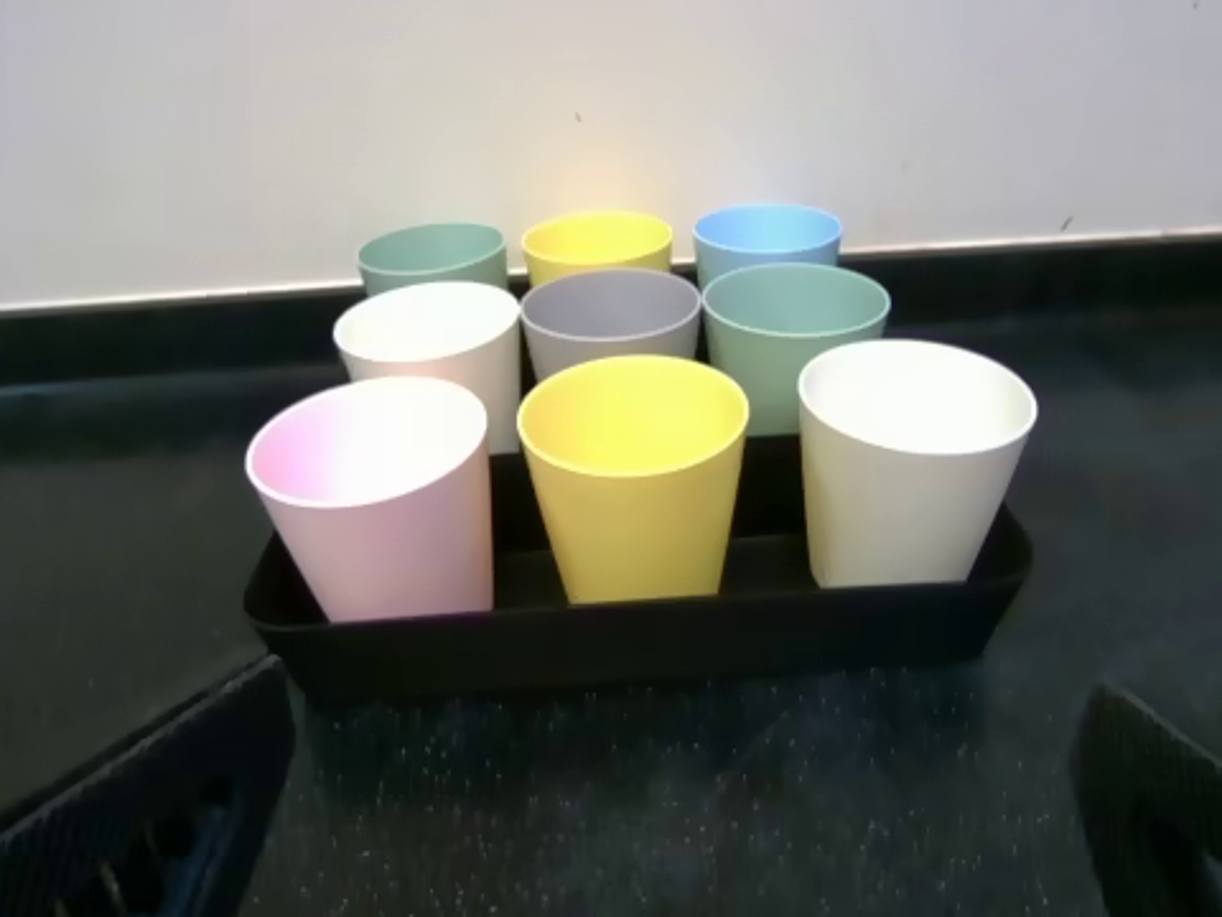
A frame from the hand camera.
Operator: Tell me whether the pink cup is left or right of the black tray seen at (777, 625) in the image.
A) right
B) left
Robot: B) left
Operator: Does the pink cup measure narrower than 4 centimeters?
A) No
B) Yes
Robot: A) No
